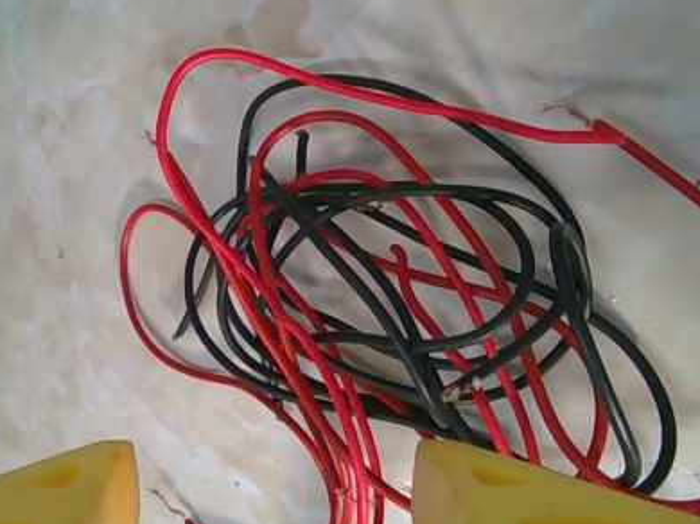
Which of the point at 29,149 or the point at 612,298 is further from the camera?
the point at 29,149

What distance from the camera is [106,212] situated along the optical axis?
0.304 m

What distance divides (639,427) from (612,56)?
9.4 cm

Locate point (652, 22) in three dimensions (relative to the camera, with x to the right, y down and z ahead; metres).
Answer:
(0.074, -0.060, 0.179)

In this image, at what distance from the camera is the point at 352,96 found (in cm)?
21.7

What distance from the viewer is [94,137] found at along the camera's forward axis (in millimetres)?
305

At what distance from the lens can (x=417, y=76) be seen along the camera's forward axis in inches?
8.47

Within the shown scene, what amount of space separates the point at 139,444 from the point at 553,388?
0.182m

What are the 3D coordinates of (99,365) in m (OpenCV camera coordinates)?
(-0.113, 0.047, 0.313)

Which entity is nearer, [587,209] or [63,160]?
[587,209]

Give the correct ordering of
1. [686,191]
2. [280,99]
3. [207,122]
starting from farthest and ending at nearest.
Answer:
[207,122] → [280,99] → [686,191]

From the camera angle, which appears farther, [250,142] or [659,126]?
[250,142]

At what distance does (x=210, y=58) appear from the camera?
0.246 metres

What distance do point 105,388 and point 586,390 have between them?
0.209 m

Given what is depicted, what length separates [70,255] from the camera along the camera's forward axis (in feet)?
1.051

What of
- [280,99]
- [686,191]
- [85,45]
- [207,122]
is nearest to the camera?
[686,191]

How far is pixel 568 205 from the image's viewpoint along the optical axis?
19.4cm

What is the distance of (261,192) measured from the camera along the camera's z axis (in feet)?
0.705

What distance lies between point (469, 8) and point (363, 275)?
85 millimetres

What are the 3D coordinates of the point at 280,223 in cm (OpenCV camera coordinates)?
(-2.3, -1.3, 22.9)

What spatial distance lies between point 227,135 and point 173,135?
0.030 m

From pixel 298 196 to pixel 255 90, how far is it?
0.051 metres

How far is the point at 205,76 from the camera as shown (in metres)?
0.264
